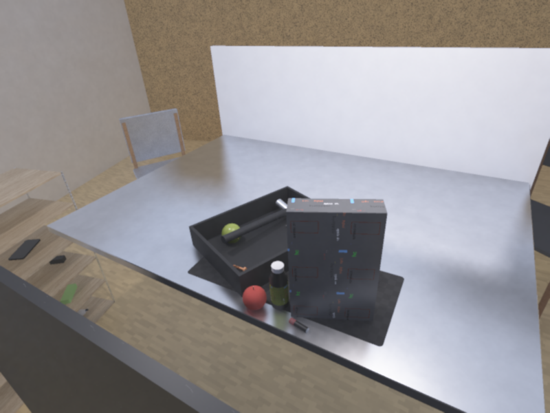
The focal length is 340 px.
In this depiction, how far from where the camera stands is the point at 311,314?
2.719 feet

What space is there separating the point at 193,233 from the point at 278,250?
27.0 centimetres

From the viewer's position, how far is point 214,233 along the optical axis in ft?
3.740

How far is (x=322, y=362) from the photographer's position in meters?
1.664

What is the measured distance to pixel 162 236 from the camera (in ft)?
3.841

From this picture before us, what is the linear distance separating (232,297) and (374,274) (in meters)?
0.382

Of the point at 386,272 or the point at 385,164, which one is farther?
the point at 385,164

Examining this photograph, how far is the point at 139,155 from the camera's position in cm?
263.8

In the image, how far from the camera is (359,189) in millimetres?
1376

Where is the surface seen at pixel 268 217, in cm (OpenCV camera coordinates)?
(-2.2, 3.5, 113.7)

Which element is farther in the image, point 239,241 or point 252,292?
point 239,241

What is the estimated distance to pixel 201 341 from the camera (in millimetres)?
1808

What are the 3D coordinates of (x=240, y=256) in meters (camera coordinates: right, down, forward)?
(-0.104, 0.153, 1.050)

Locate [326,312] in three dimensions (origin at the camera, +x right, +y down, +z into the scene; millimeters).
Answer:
(124, 252, 819)

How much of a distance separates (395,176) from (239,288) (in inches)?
35.13

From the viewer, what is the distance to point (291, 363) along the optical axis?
5.478 feet

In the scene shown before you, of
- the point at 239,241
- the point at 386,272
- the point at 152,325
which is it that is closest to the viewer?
the point at 386,272

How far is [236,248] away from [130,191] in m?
0.668

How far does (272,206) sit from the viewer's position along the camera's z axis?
1.257 meters

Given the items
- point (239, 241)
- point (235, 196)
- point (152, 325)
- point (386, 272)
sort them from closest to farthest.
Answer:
1. point (386, 272)
2. point (239, 241)
3. point (235, 196)
4. point (152, 325)

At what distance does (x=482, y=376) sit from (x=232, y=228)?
0.725 m

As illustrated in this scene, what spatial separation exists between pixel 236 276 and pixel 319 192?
0.612 metres

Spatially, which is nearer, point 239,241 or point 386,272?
point 386,272
